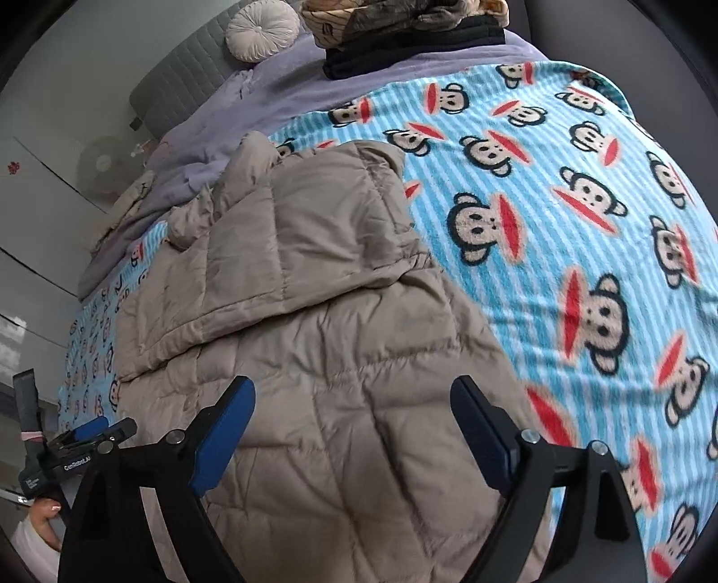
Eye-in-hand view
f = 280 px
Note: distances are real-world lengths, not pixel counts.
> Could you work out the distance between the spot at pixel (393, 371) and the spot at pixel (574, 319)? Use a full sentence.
The straight-line distance between the spot at pixel (393, 371) and the spot at pixel (574, 319) is 0.147 m.
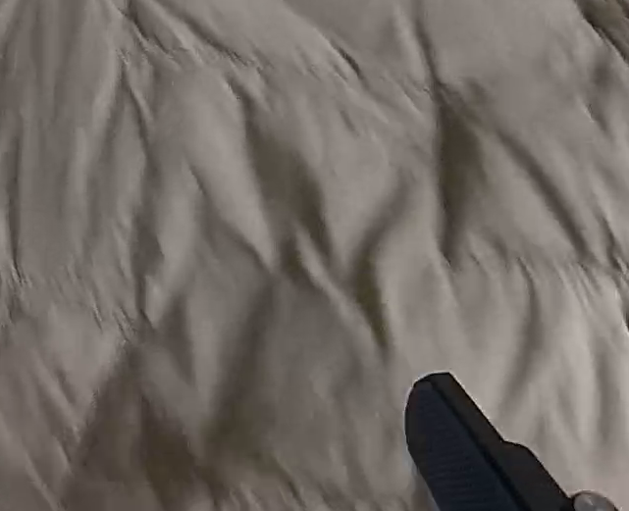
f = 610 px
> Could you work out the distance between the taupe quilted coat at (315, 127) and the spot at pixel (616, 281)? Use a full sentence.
The straight-line distance between the taupe quilted coat at (315, 127) and the spot at pixel (616, 281) is 0.107 m.
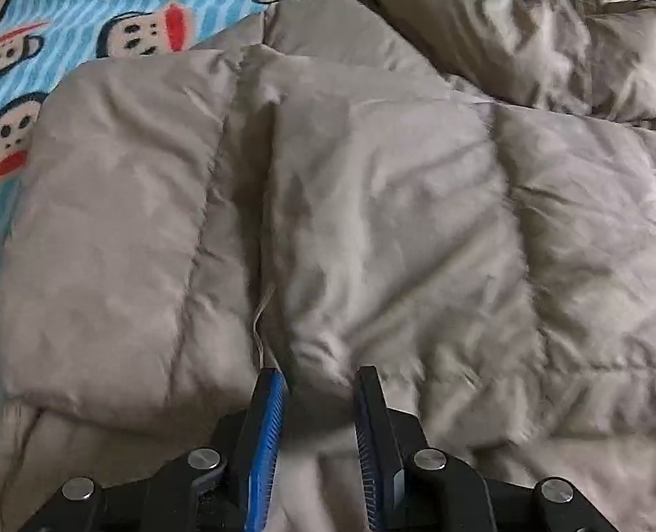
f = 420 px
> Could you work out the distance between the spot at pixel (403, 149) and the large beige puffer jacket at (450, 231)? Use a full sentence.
The straight-line distance between the spot at pixel (403, 149) and the large beige puffer jacket at (450, 231) is 0.037 m.
